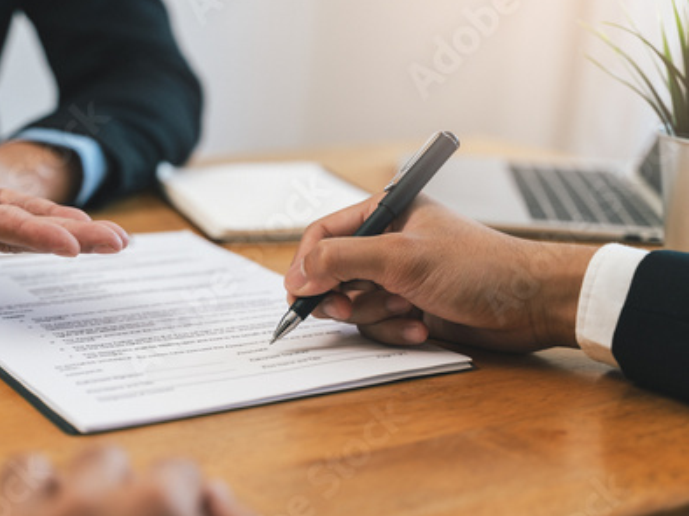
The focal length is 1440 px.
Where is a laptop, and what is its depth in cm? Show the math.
Pixel: (558, 196)
Edges: (425, 188), (661, 203)
Span in the image = √((661 − 425)² + (203 − 188)²) = 236 px
Actual span ≈ 16.4 cm
Distance = focal length × actual span ÷ span in the image = 1440 × 16.4 ÷ 236 = 100.1 cm
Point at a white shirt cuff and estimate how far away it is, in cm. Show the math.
Pixel: (605, 298)
Edges: (591, 357), (619, 245)
Span in the image = √((619 − 591)² + (357 − 245)²) = 115 px
Actual span ≈ 5.6 cm
Distance = focal length × actual span ÷ span in the image = 1440 × 5.6 ÷ 115 = 70.1 cm
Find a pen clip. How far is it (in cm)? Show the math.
Pixel: (418, 156)
Edges: (385, 188), (448, 132)
Span in the image = √((448 − 385)² + (188 − 132)²) = 84 px
Actual span ≈ 4.4 cm
Distance = focal length × actual span ÷ span in the image = 1440 × 4.4 ÷ 84 = 75.4 cm
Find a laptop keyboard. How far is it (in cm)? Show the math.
Pixel: (581, 196)
Edges: (513, 177), (660, 217)
Span in the image = √((660 − 513)² + (217 − 177)²) = 152 px
Actual span ≈ 10.5 cm
Distance = focal length × actual span ÷ span in the image = 1440 × 10.5 ÷ 152 = 99.5 cm
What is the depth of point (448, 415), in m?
0.64
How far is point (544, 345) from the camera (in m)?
0.72
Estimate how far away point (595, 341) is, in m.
0.70
